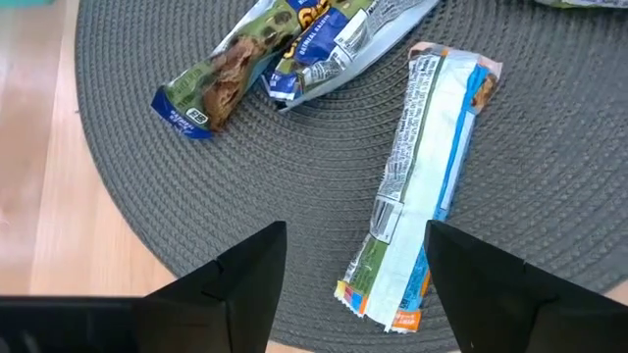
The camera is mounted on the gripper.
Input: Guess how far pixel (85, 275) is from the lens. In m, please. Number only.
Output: 0.198
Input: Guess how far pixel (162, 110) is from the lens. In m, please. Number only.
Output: 0.164
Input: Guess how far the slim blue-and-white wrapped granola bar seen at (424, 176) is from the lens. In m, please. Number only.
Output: 0.136
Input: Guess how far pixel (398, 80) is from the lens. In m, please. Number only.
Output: 0.164
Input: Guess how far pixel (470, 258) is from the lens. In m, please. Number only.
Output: 0.075
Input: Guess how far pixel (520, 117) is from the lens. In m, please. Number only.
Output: 0.150
